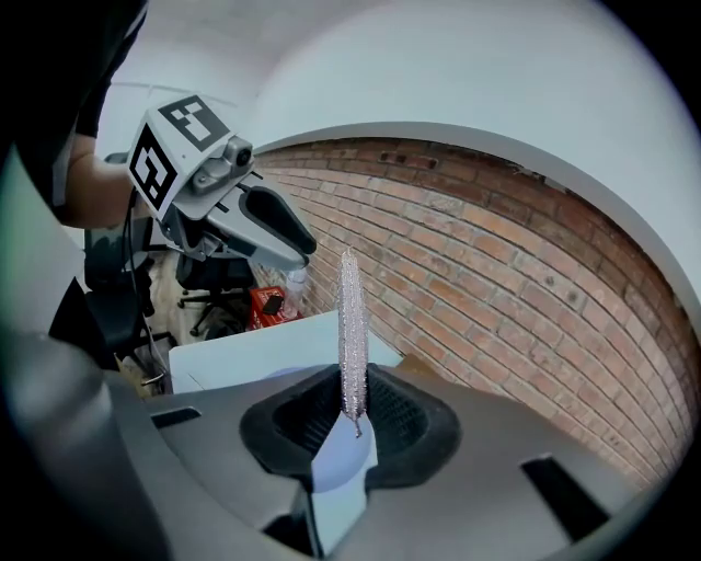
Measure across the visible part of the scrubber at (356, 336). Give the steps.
True size: about 1.9 cm
Opposite edges: (338, 336), (367, 336)
Size in the image = 367 - 338 = 29 px
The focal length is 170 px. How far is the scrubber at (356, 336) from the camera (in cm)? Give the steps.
Depth = focal length * true size / size in the image = 170 * 1.9 / 29 = 11.1 cm
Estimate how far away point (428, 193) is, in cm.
45.6
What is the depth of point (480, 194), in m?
0.363
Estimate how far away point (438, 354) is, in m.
0.465
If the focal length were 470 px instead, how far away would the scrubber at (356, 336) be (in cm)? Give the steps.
Depth = focal length * true size / size in the image = 470 * 1.9 / 29 = 30.8 cm
